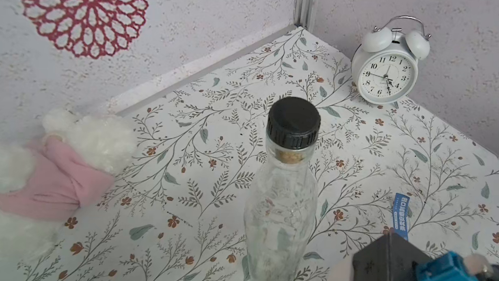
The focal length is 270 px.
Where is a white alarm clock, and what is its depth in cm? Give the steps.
Pixel: (389, 53)
Endpoints: (360, 45), (417, 71)
Size in pixels = √((417 − 360)² + (71 − 45)²) = 63 px
Physical size ≈ 11.2 cm
Depth = focal length × physical size / size in pixels = 270 × 11.2 / 63 = 48.0 cm
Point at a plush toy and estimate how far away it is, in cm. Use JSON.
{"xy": [21, 188], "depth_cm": 28.1}
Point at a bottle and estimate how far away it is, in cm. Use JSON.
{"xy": [281, 203], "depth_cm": 18.8}
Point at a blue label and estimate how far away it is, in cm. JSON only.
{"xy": [400, 200], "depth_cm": 41.9}
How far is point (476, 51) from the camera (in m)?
0.485
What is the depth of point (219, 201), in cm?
40.7
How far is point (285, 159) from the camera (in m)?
0.155
